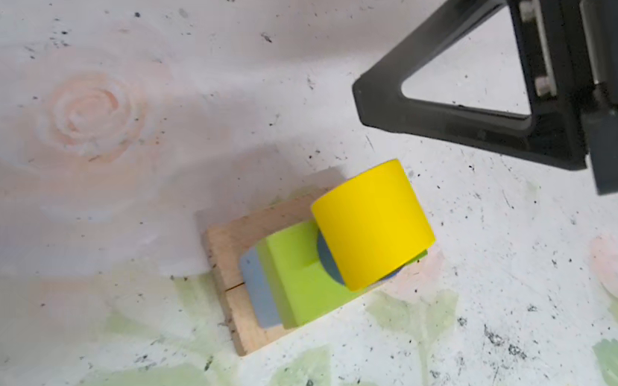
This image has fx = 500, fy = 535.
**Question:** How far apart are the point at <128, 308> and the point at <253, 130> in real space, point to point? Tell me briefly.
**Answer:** Approximately 0.087 metres.

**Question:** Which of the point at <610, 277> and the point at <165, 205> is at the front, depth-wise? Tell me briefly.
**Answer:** Should be the point at <165, 205>.

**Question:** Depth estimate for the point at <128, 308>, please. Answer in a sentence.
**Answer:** I'd estimate 0.218 metres.

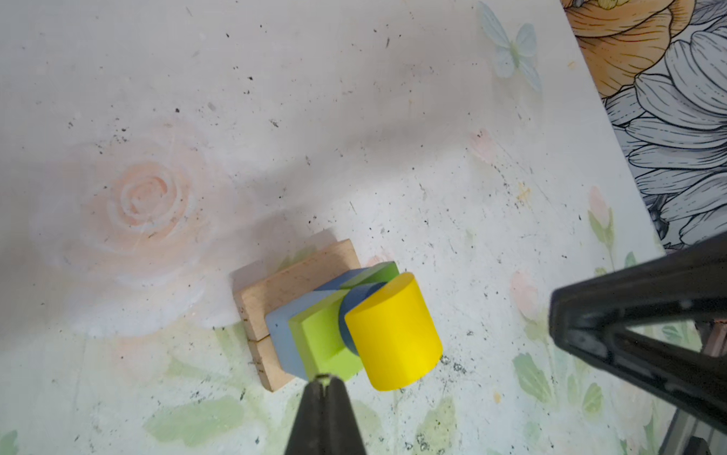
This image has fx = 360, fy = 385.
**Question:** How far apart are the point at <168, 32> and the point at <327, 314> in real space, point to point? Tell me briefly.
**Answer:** Approximately 0.175 metres.

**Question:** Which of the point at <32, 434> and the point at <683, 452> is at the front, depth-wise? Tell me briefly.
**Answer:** Should be the point at <32, 434>.

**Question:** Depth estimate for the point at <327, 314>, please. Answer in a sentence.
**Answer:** I'd estimate 0.158 metres.

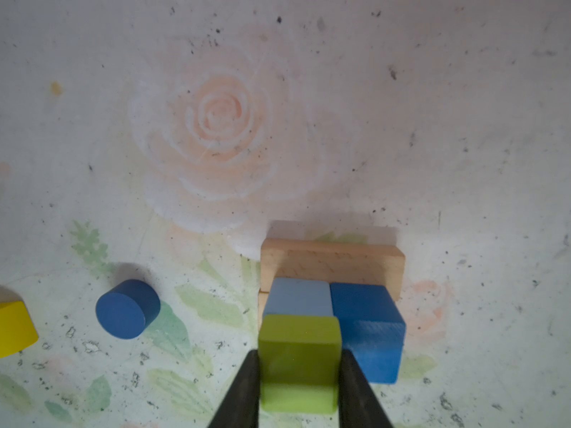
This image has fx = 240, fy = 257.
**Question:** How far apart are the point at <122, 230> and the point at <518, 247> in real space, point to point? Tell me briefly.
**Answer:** Approximately 0.226 metres.

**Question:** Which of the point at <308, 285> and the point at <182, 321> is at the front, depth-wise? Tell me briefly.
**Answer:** Should be the point at <308, 285>.

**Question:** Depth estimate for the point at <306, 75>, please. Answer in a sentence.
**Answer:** I'd estimate 0.120 metres.

